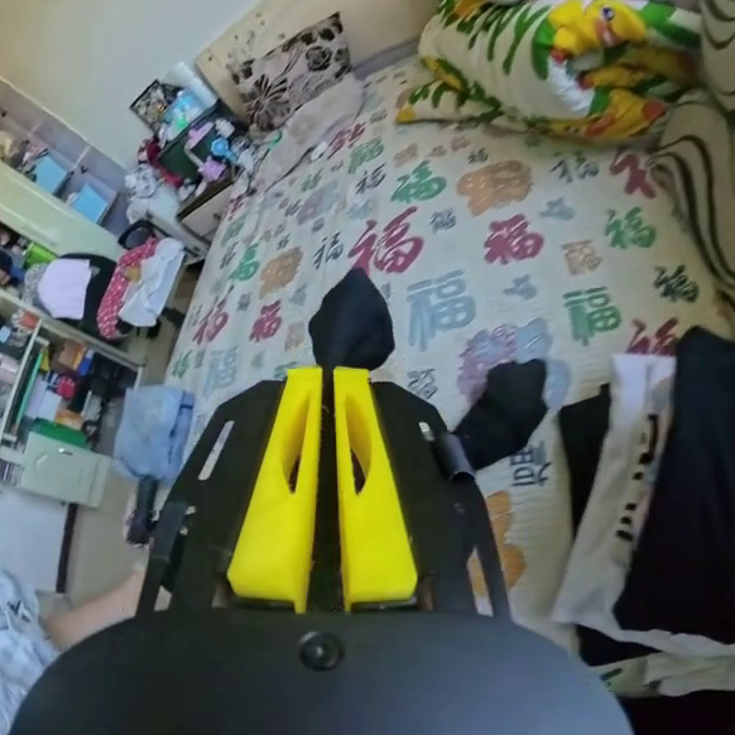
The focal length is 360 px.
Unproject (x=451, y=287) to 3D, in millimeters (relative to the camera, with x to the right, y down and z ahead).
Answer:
(146, -138, 601)

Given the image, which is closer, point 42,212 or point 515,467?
point 515,467

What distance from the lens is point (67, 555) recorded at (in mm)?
1830

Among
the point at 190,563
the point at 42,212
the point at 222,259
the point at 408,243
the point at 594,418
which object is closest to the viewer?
the point at 190,563

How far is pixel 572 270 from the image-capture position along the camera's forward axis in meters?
0.51

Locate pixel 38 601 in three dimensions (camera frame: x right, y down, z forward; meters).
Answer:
(-2.119, 1.544, 1.364)

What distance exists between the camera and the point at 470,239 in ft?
2.05

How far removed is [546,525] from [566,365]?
8.44 inches

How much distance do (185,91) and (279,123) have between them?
2.035 feet

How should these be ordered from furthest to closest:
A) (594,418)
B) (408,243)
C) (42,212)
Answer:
(42,212)
(408,243)
(594,418)

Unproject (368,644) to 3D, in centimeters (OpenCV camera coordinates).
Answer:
(0.1, 4.2, 4.4)

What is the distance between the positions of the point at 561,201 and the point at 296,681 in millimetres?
723

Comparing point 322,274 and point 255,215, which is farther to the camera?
point 255,215

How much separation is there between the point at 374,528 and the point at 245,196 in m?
1.50

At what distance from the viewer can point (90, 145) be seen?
1.56m

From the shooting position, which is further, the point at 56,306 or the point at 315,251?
the point at 56,306

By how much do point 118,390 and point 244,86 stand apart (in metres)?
1.94

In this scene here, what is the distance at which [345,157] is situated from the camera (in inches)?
38.98

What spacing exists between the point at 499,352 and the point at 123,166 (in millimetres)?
2479

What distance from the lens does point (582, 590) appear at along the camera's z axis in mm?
300

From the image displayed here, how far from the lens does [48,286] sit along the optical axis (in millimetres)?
1242

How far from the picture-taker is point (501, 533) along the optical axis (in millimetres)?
414

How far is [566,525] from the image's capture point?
14.95 inches
